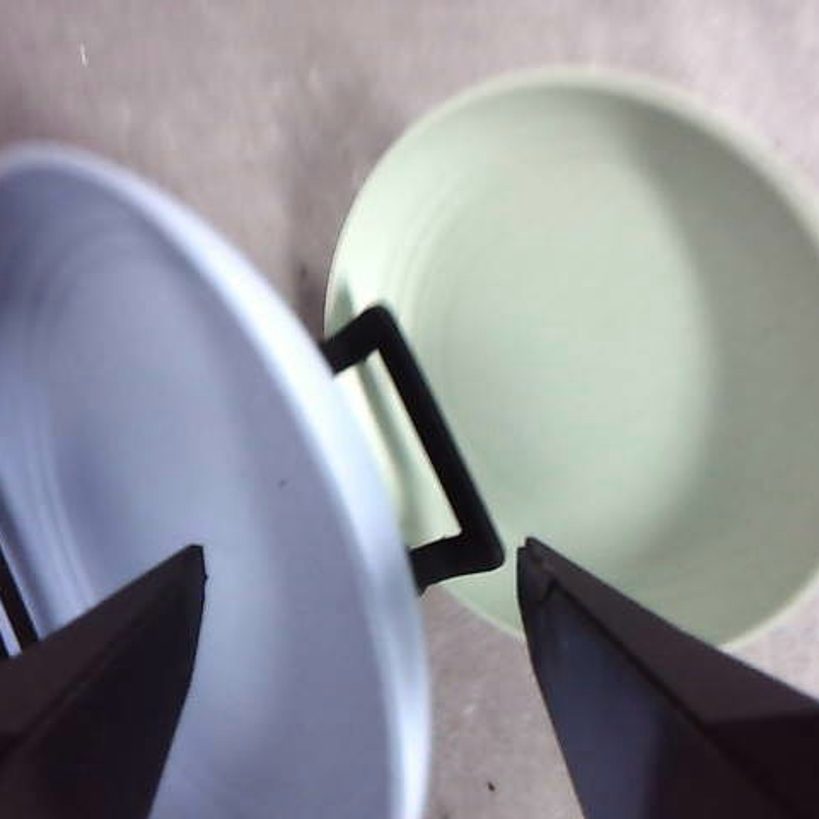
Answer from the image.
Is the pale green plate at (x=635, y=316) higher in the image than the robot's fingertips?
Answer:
Yes.
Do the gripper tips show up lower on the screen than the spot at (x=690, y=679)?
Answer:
No.
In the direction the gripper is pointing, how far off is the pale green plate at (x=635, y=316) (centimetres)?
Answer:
Approx. 13.5 centimetres.
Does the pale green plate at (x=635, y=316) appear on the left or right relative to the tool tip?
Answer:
Right.
